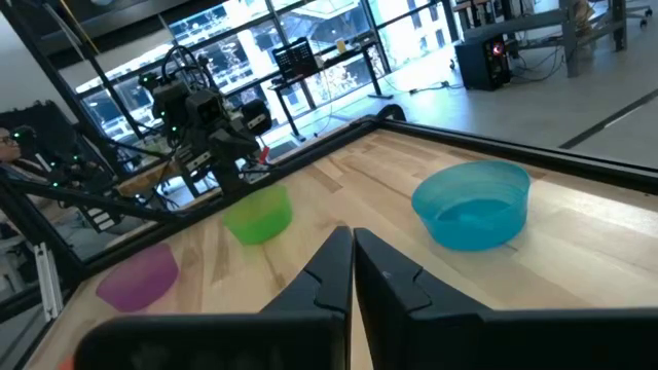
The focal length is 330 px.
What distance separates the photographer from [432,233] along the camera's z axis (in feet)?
1.218

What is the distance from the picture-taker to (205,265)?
0.539 meters

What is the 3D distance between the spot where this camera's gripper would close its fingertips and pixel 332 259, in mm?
30

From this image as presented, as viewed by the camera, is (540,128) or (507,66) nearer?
(540,128)

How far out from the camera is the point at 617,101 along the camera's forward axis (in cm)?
245.0

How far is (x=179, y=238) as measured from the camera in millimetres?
683

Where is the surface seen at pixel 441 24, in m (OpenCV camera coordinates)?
(1.470, -2.118, 4.350)

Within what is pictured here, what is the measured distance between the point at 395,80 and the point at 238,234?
428.7 cm

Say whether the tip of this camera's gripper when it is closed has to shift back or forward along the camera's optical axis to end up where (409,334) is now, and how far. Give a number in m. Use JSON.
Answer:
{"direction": "back", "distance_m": 0.048}

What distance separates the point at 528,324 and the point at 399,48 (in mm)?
4728

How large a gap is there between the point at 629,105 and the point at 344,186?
9.084 feet

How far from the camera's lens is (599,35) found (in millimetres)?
3233

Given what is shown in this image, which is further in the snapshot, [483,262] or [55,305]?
[55,305]

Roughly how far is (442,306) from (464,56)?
164.88 inches

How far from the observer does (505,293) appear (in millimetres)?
284

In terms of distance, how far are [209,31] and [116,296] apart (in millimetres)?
3934

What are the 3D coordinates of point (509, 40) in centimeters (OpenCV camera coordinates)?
(198.2, -160.3, 365.3)

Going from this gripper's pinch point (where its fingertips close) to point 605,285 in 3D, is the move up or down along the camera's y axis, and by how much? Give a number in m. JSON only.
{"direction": "down", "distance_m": 0.058}

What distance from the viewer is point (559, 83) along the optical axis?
3074 mm

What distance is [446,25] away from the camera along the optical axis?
4.366m

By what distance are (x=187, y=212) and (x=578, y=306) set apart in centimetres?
69.8

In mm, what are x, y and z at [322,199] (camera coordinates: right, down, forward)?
(-11, 23, 590)

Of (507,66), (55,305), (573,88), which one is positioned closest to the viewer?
(55,305)

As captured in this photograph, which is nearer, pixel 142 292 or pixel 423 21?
pixel 142 292

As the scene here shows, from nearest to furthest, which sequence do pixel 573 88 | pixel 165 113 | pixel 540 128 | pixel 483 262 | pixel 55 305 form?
pixel 483 262
pixel 165 113
pixel 55 305
pixel 540 128
pixel 573 88

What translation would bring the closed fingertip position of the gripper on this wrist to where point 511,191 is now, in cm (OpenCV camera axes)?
(18.7, -1.3, 25.2)

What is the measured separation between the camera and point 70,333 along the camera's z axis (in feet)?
1.681
